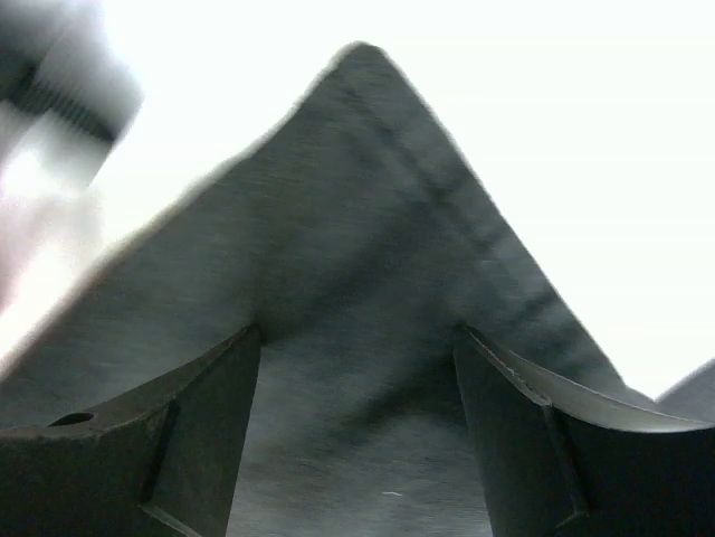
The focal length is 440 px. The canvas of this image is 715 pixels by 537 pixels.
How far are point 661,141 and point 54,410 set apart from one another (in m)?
0.223

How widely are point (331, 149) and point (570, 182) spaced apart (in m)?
0.076

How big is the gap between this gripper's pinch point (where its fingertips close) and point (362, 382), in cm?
1.8

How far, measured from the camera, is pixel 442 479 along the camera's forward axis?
0.166 m

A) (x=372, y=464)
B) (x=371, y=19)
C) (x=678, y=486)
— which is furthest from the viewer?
(x=372, y=464)

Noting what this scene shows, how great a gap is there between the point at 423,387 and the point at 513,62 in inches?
4.31

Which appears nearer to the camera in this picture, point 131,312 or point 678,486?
point 678,486

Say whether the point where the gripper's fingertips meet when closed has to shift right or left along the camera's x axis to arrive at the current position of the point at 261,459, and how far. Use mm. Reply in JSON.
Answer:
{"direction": "left", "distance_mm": 36}

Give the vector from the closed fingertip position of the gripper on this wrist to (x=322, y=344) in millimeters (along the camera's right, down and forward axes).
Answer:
(-12, 2, 4)

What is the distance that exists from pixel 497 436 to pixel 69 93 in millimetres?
161

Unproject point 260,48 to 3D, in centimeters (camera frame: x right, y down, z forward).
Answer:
(-3.1, -6.7, 13.2)

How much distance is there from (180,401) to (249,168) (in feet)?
0.248

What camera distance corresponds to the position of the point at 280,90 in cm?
13.4

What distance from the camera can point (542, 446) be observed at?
82mm

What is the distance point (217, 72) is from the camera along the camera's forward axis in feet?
0.439

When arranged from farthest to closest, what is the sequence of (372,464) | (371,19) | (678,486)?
(372,464), (371,19), (678,486)

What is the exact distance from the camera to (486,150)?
13.7cm

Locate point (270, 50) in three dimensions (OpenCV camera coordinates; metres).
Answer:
(-0.028, -0.067, 0.132)

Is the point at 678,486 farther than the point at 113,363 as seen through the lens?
No

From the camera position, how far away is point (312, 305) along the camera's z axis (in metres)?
0.149

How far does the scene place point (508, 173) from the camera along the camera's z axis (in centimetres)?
13.8

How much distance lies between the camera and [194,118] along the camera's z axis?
0.137 meters

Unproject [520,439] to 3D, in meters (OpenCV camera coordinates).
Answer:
(0.034, 0.036, 0.094)

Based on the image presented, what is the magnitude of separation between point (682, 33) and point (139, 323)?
192 millimetres

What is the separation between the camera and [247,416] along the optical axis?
0.439ft

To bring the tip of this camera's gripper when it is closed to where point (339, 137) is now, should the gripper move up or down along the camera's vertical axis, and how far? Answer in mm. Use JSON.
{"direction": "up", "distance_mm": 64}
